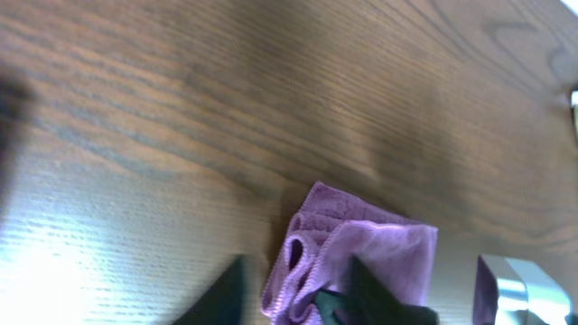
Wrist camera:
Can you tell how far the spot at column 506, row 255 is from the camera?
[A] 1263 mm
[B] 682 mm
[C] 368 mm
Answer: C
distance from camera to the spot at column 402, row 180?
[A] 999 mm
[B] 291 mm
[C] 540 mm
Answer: B
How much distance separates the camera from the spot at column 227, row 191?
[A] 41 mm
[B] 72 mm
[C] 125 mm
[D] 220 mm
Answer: D
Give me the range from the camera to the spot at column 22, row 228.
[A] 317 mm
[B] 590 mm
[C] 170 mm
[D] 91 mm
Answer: C
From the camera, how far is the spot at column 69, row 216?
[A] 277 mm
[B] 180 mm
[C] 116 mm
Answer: B
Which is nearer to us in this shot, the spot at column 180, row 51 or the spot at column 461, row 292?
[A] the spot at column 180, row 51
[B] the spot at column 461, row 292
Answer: A
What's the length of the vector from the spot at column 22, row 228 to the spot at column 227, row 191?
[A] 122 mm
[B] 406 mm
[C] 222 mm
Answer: A
